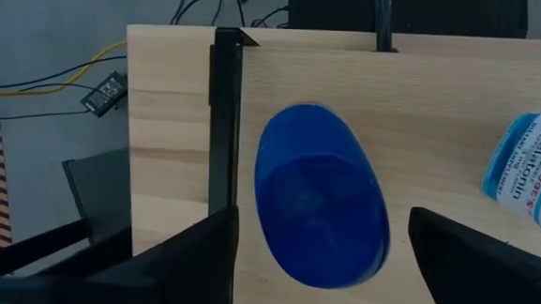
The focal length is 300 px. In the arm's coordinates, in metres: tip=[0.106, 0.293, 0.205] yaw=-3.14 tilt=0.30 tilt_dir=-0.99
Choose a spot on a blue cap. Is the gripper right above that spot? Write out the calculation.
Blue cap: at (319, 205)
Going straight down, the gripper lands at: (330, 223)
Offset right in the picture ~ -0.002 m
Offset up in the picture ~ 0.010 m
Picture right, in the arm's axes = (cos(yaw), sin(yaw)) = (cos(-3.14), sin(-3.14)) = (-1.000, -0.002)
Picture up, in the arm's axes = (-sin(yaw), cos(yaw)) = (0.002, -1.000)
Move = offset right * picture right + offset up * picture up = -0.002 * (-1.000, -0.002) + 0.010 * (0.002, -1.000) = (0.002, -0.010) m
New position = tip + move = (0.106, 0.293) + (0.002, -0.010) = (0.108, 0.283) m
Length of the move = sqrt(0.002**2 + (-0.010)**2) = 0.010 m
Lined up (within 0.02 m)? 0.010 < 0.02, so yes
